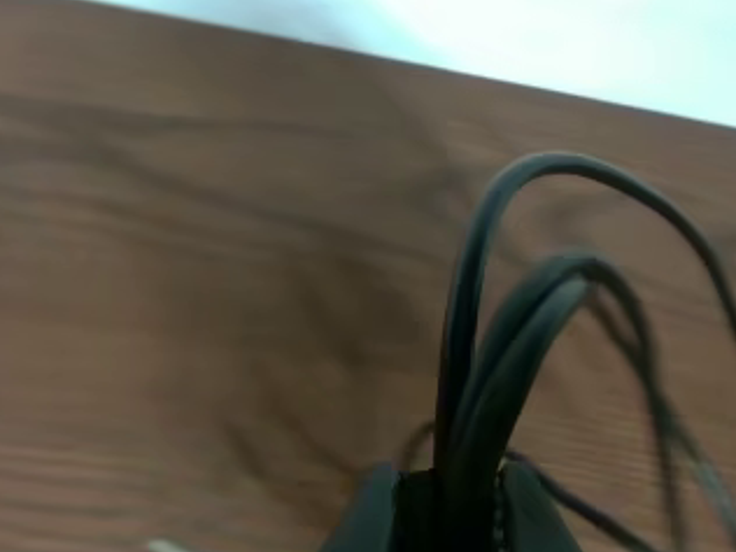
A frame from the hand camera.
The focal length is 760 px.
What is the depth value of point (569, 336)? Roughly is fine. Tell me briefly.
44 centimetres from the camera.
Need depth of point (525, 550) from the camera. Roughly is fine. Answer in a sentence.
That's 7 centimetres.
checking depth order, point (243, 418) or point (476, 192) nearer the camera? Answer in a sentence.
I'd say point (243, 418).
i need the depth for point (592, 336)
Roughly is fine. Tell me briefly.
About 44 centimetres from the camera.
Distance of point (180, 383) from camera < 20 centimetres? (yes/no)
No
